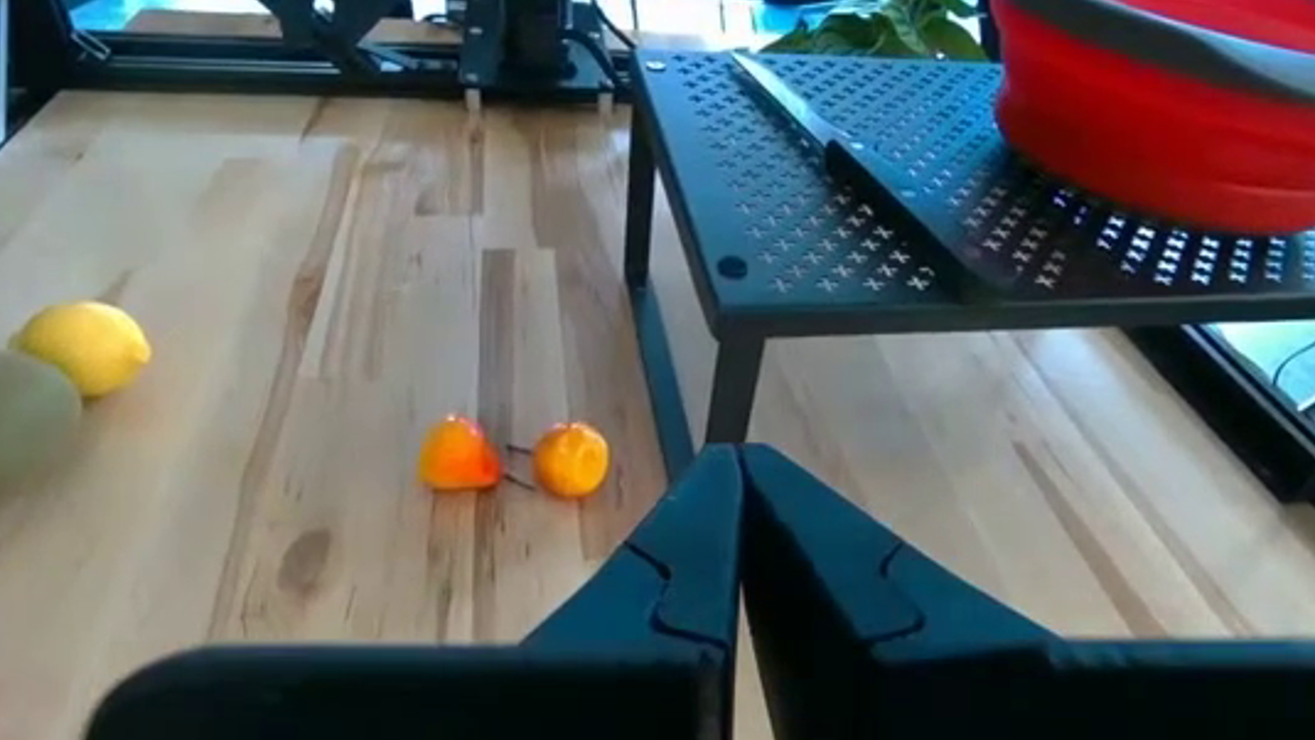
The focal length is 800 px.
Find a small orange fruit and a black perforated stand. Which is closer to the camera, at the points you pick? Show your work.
Small orange fruit: pixel (571, 458), depth ≈ 34.1 cm
Black perforated stand: pixel (812, 269), depth ≈ 26.6 cm
Comparison: 26.6 < 34.1
Closer to the camera: black perforated stand
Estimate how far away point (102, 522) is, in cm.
31.7
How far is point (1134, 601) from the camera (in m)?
0.340
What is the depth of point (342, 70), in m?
0.634
